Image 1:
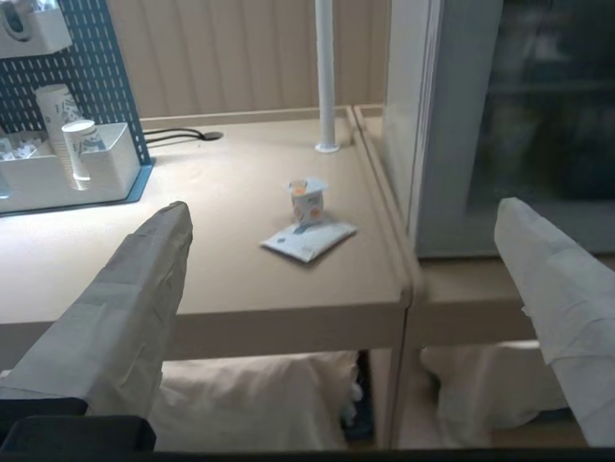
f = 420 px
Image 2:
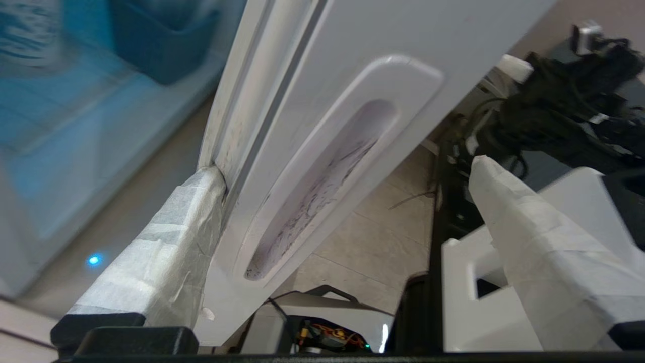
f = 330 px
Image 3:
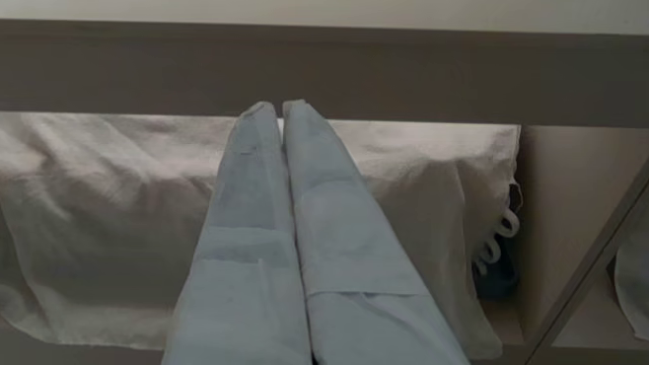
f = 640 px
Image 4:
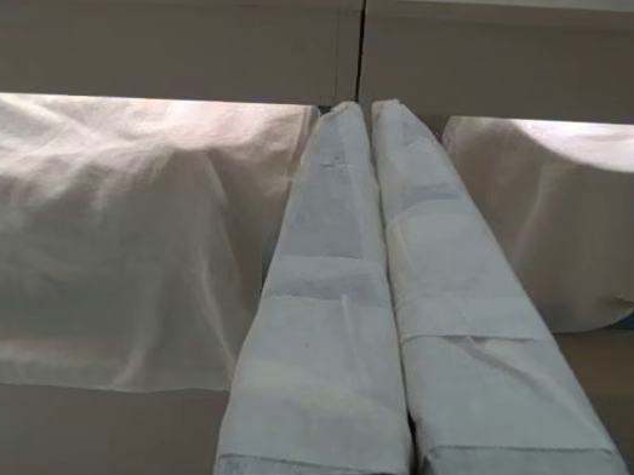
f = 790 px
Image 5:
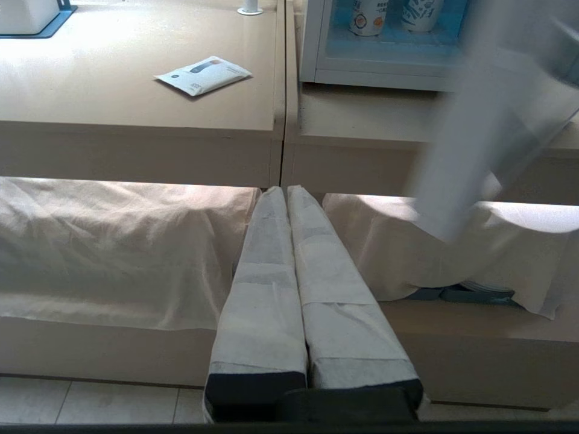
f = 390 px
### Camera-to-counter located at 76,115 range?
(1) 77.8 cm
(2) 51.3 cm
2

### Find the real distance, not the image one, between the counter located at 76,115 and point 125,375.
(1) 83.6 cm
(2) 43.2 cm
1

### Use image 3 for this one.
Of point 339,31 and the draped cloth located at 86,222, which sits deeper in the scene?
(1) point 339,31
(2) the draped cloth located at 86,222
2

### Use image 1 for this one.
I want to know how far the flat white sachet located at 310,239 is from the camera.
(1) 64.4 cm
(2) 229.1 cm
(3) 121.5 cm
1

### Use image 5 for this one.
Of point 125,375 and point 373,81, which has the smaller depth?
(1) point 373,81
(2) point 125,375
1

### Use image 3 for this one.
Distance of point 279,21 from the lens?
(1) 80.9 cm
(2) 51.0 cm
2

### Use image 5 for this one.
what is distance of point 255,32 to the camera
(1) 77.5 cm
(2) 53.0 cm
1

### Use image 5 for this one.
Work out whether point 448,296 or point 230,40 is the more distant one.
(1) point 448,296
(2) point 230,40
1

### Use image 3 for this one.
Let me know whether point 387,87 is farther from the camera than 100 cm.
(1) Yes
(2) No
2

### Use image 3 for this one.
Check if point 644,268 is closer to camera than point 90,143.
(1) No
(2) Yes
1

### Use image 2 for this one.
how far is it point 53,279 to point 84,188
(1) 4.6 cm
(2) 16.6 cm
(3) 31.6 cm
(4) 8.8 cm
4

